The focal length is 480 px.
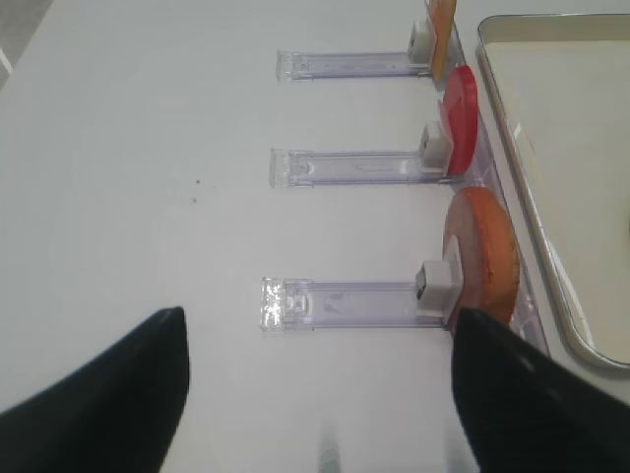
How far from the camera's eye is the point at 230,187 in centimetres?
36.1

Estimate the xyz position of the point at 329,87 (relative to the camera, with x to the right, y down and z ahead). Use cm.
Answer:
(1.1, -10.9, 41.3)

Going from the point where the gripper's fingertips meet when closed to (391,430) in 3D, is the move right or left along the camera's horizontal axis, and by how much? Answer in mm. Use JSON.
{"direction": "right", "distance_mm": 40}

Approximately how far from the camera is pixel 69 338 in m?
0.310

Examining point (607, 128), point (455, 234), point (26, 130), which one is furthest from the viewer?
point (26, 130)

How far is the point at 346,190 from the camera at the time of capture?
352 mm

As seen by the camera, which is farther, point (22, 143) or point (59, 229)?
point (22, 143)

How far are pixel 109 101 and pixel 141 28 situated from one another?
10.1 cm

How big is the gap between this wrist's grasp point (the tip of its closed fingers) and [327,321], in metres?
0.182

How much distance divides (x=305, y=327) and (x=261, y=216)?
0.090m

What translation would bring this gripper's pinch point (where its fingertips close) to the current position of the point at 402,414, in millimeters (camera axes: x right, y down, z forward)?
(47, 83, 148)

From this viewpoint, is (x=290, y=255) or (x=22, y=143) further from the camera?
(x=22, y=143)

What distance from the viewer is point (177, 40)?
1.506ft

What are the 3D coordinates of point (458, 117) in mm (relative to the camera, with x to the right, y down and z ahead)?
(90, -61, 307)

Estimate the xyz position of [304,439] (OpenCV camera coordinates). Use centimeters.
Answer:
(-0.6, 12.4, 26.8)

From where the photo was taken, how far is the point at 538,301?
11.52 inches

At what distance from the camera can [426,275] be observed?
0.849ft

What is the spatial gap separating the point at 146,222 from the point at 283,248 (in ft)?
0.341

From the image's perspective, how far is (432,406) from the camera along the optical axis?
269 mm

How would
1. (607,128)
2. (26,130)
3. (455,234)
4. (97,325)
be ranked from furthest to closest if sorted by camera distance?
(26,130), (607,128), (97,325), (455,234)

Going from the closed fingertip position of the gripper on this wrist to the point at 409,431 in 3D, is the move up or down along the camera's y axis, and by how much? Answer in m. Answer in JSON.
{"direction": "down", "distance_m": 0.090}

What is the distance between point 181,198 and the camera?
0.359 m

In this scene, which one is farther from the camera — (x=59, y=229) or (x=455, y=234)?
(x=59, y=229)

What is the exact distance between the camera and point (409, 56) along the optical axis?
418 millimetres

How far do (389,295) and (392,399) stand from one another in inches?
2.43

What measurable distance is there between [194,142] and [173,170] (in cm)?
3.1

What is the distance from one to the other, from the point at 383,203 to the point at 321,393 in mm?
136
